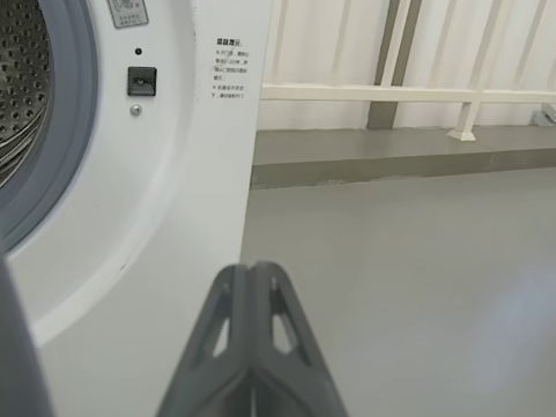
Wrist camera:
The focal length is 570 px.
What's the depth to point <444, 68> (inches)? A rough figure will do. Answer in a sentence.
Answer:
The camera sees point <444, 68> at a depth of 65 in.
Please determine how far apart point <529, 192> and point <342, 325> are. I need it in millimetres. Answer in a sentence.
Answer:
The vector from point <529, 192> to point <342, 325> has a length of 958 mm.
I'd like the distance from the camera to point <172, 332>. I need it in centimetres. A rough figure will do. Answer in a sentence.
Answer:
The camera is separated from point <172, 332> by 50 cm.
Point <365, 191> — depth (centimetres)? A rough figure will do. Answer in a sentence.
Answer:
From the viewpoint of this photo, point <365, 191> is 150 cm away.
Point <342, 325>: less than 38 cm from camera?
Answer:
No
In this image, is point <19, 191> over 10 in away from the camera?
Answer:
Yes
